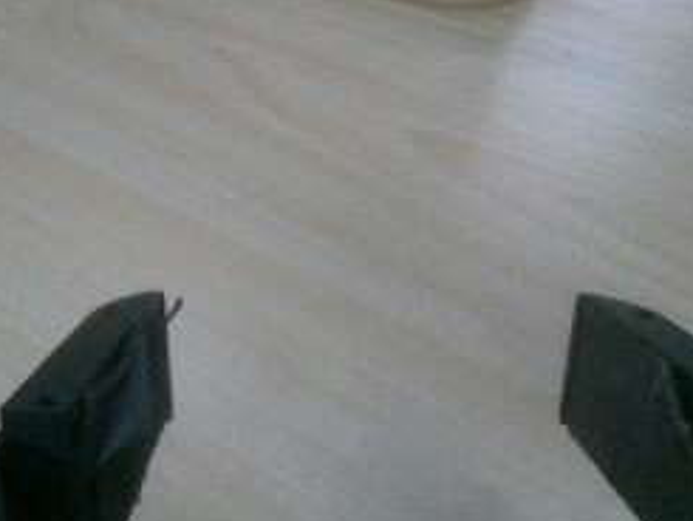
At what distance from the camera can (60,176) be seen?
0.629ft

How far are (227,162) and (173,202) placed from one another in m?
0.02

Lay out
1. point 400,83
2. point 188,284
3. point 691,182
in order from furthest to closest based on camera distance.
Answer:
point 400,83 → point 691,182 → point 188,284

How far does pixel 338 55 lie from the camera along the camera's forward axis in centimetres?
22.8

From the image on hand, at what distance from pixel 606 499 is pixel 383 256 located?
0.262 ft

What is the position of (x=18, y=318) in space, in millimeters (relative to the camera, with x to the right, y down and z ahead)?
(-89, 16, 160)

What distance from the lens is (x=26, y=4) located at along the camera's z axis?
0.25m

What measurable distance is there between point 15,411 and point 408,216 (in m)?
0.13

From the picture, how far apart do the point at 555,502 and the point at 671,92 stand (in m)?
0.15

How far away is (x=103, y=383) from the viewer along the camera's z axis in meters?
0.07

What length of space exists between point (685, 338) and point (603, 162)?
12.2 cm

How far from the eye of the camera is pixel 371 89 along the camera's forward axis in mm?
216

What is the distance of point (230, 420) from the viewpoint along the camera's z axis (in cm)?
14.3

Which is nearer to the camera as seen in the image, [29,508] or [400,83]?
[29,508]

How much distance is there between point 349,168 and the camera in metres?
0.19

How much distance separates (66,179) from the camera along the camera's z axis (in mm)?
191

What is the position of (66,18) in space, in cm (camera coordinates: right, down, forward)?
(-11.4, -9.8, 24.7)

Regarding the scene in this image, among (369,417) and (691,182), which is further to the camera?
(691,182)

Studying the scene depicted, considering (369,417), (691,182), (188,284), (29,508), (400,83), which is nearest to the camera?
(29,508)

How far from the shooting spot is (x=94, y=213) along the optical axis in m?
0.18

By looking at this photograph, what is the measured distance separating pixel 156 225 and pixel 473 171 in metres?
0.10

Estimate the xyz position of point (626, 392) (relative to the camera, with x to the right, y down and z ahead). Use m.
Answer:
(0.038, 0.018, 0.086)
